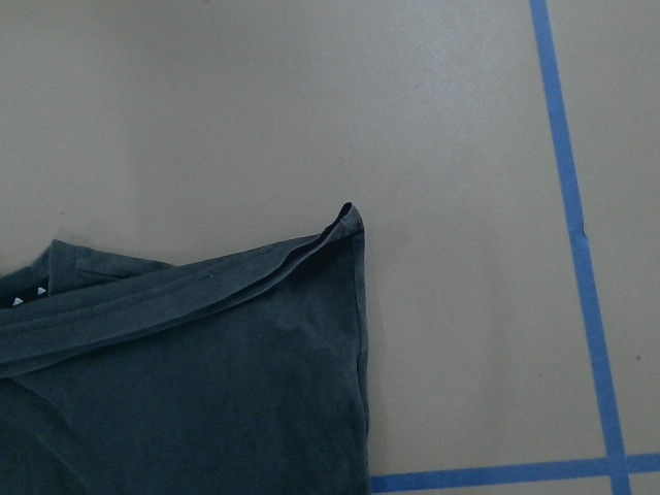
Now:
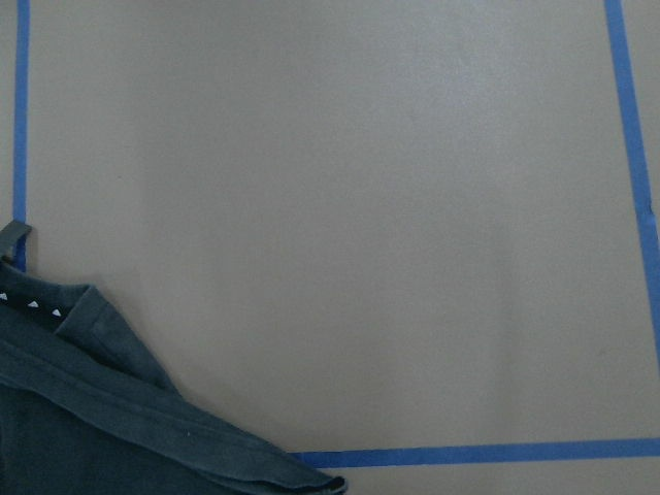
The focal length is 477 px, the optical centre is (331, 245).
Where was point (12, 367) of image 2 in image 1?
out of view
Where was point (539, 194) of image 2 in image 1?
[475, 220]
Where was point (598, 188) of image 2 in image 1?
[532, 212]
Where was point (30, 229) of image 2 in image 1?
out of view
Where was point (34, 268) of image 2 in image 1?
out of view
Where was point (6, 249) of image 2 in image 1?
out of view
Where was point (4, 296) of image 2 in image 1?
out of view
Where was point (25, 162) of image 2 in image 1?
out of view
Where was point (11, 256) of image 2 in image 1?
out of view
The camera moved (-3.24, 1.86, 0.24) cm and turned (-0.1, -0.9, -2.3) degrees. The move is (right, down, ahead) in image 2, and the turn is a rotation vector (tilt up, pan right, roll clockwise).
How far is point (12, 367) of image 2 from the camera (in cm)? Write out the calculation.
Match in image 1: out of view, so can't triangulate
Depth by eye: about 30.9 cm
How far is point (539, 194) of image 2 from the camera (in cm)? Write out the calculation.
Match in image 1: (475, 220)
Lens distortion: small
Without the rotation = (475, 220) rotated by (0.1, 0.9, 2.3) degrees = (484, 225)
Parallax in x = 484 - 539 = -55 px
Pixels from centre = 484 - 331 = 153 px
Depth = (focal length * move right - pixels from centre * move ahead) / parallax = (477 * (-3.24) - 153 * 0.24) / (-55) = (-1545.48 - 36.72) / (-55) = -1582.2 / (-55) = 28.8 cm
